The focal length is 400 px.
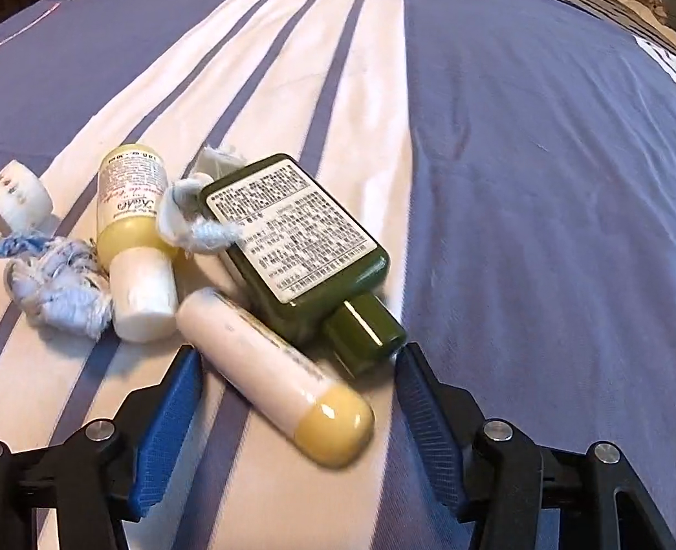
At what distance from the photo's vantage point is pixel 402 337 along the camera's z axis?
0.111m

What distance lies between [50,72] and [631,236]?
0.456 metres

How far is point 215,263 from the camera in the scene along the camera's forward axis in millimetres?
142

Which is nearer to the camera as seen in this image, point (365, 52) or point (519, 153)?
point (519, 153)

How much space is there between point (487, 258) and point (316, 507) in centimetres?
10.6

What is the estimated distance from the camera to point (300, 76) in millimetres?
232

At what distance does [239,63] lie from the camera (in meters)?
0.250

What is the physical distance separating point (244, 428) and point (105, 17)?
0.520 metres

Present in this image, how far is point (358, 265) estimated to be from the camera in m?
0.115

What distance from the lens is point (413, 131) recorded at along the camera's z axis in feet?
0.638

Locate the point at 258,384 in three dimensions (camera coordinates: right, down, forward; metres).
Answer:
(-0.020, 0.029, 0.099)

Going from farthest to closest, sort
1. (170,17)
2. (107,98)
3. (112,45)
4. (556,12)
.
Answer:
(556,12)
(170,17)
(112,45)
(107,98)

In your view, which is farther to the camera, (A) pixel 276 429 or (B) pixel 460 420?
(A) pixel 276 429

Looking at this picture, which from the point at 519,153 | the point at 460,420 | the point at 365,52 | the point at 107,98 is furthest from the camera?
the point at 365,52

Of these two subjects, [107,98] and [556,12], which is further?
[556,12]

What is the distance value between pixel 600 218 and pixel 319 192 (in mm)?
141

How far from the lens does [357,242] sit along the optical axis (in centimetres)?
11.9

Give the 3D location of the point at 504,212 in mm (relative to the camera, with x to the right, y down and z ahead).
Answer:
(73, -26, 162)

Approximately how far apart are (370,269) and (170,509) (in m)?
0.090

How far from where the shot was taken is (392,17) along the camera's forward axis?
316 mm

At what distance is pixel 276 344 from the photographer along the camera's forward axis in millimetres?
106

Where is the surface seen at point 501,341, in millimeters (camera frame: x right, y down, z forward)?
(55, 22, 125)

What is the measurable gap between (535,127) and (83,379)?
0.260 meters
